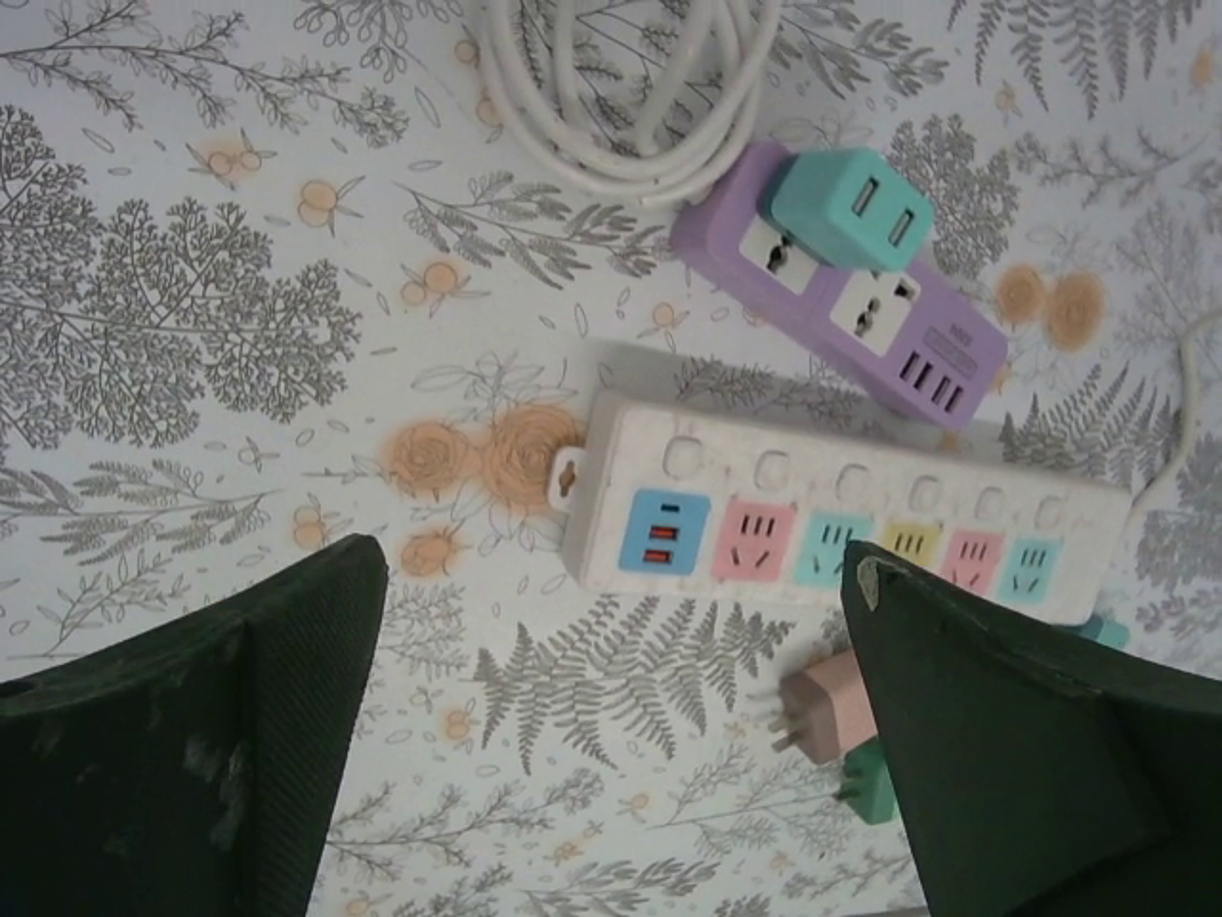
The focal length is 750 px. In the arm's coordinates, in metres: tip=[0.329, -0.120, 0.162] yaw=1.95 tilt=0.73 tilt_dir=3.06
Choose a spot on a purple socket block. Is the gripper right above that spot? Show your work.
Purple socket block: pixel (948, 335)
Where the gripper would land: (465, 425)
Offset right in the picture ≈ 0.201 m
Offset up in the picture ≈ 0.033 m
Picture right, in the arm's axes = (cos(yaw), sin(yaw)) = (cos(1.95), sin(1.95)) = (-0.370, 0.929)
Picture up, in the arm's axes = (-sin(yaw), cos(yaw)) = (-0.929, -0.370)
Move = offset right × picture right + offset up × picture up = 0.201 × (-0.370, 0.929) + 0.033 × (-0.929, -0.370) = (-0.105, 0.175) m
Goal = tip + move = (0.329, -0.120) + (-0.105, 0.175) = (0.224, 0.055) m
Distance to move = √((-0.105)² + 0.175²) = 0.204 m
Lined up (within 0.02 m)? 0.204 ≥ 0.02, so no
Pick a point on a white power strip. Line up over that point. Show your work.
White power strip: pixel (690, 505)
Where the gripper would land: (465, 425)
Offset right in the picture ≈ 0.083 m
Offset up in the picture ≈ -0.033 m
Picture right, in the arm's axes = (cos(yaw), sin(yaw)) = (cos(1.95), sin(1.95)) = (-0.370, 0.929)
Picture up, in the arm's axes = (-sin(yaw), cos(yaw)) = (-0.929, -0.370)
Move = offset right × picture right + offset up × picture up = 0.083 × (-0.370, 0.929) + (-0.033) × (-0.929, -0.370) = (0.000, 0.089) m
Goal = tip + move = (0.329, -0.120) + (0.000, 0.089) = (0.329, -0.031) m
Distance to move = √(0.000² + 0.089²) = 0.089 m
Lined up already (within 0.02 m)? 0.089 ≥ 0.02, so no
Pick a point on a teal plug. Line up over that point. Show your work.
Teal plug: pixel (846, 209)
Where the gripper would land: (465, 425)
Offset right in the picture ≈ 0.109 m
Offset up in the picture ≈ 0.076 m
Picture right, in the arm's axes = (cos(yaw), sin(yaw)) = (cos(1.95), sin(1.95)) = (-0.370, 0.929)
Picture up, in the arm's axes = (-sin(yaw), cos(yaw)) = (-0.929, -0.370)
Move = offset right × picture right + offset up × picture up = 0.109 × (-0.370, 0.929) + 0.076 × (-0.929, -0.370) = (-0.111, 0.073) m
Goal = tip + move = (0.329, -0.120) + (-0.111, 0.073) = (0.218, -0.047) m
Distance to move = √((-0.111)² + 0.073²) = 0.133 m
Lined up already (within 0.02 m)? 0.133 ≥ 0.02, so no
